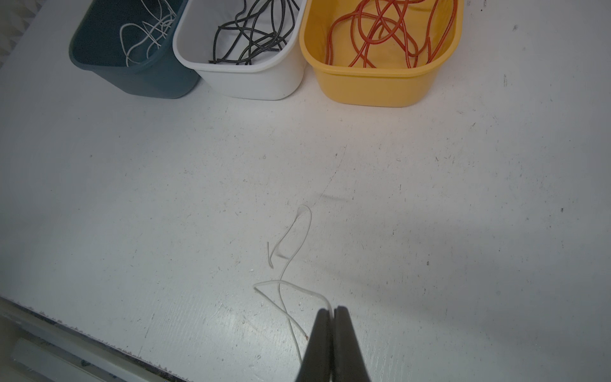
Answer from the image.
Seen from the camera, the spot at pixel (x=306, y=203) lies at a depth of 10.2 inches.
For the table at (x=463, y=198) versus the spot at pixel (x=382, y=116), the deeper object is the spot at pixel (x=382, y=116).
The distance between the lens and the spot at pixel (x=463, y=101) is 10.1 inches.
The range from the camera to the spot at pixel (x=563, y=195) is 7.9 inches.
